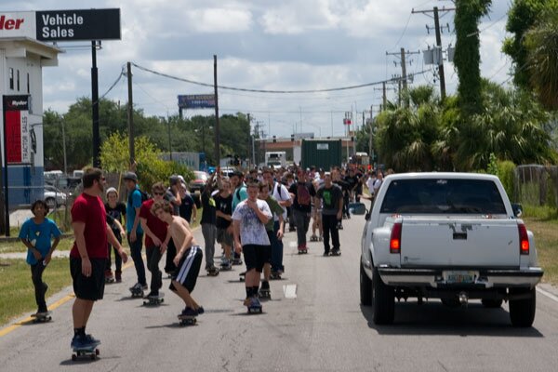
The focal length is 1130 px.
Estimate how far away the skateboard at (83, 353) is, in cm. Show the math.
Edge pixels: (71, 354), (99, 353)
Real size ≈ 28.3 cm
Size in pixels = sqrt((99 - 71)^2 + (354 - 353)^2) = 28 px
Depth = focal length * real size / size in pixels = 1130 * 28.3 / 28 = 1142.1 cm
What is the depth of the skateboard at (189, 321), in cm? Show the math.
Edge pixels: (179, 321), (197, 320)
Real size ≈ 22.0 cm
Size in pixels = sqrt((197 - 179)^2 + (321 - 320)^2) = 18 px
Depth = focal length * real size / size in pixels = 1130 * 22.0 / 18 = 1381.1 cm
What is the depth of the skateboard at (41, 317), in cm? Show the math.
Edge pixels: (31, 317), (51, 316)
Real size ≈ 26.1 cm
Size in pixels = sqrt((51 - 31)^2 + (317 - 316)^2) = 20 px
Depth = focal length * real size / size in pixels = 1130 * 26.1 / 20 = 1474.7 cm
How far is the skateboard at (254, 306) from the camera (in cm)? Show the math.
Edge pixels: (254, 298), (254, 314)
Real size ≈ 20.5 cm
Size in pixels = 314 - 298 = 16 px
Depth = focal length * real size / size in pixels = 1130 * 20.5 / 16 = 1447.8 cm
